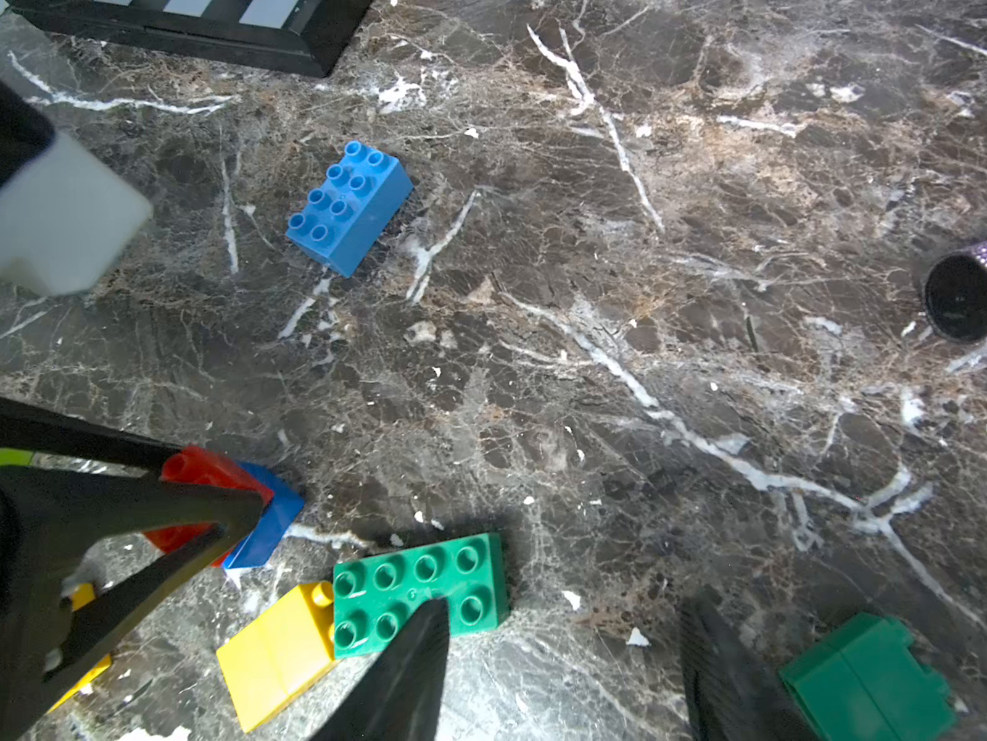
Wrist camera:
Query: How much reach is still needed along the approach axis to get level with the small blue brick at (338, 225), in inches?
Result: 6.4
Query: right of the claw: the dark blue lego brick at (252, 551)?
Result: No
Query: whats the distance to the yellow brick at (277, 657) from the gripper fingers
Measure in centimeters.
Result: 13.9
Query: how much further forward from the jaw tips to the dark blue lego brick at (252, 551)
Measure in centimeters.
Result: 6.3
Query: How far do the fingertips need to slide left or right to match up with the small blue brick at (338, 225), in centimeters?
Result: left 11.5
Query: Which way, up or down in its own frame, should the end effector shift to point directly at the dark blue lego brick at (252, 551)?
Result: down
